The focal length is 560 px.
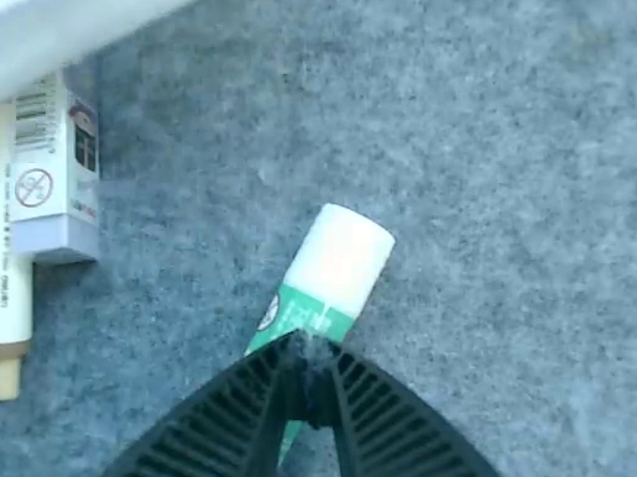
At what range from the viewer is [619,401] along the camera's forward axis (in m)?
0.131

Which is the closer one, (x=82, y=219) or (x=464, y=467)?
(x=464, y=467)

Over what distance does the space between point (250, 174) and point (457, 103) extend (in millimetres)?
59

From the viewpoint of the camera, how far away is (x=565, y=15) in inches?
5.88

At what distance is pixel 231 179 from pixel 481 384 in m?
0.084

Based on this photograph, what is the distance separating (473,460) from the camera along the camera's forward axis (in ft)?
0.289

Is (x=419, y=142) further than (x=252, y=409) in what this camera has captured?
Yes

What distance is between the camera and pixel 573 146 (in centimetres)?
14.2

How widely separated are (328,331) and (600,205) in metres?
0.076

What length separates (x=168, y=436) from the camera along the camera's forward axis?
0.306 feet

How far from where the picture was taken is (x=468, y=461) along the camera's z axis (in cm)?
8.7

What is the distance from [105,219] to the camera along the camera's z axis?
0.155 m

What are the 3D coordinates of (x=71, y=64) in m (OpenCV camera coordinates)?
(-0.066, -0.046, 0.153)

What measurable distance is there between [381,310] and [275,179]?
45 millimetres

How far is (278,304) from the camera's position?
129 millimetres

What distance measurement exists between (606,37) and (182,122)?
0.385 feet

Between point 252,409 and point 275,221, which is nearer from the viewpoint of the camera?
point 252,409

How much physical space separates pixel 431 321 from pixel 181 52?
0.336 feet

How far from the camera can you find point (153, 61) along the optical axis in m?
0.162

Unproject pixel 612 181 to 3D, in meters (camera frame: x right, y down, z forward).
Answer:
(0.075, -0.015, 0.140)

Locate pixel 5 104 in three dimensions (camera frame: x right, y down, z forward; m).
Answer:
(-0.081, -0.035, 0.149)
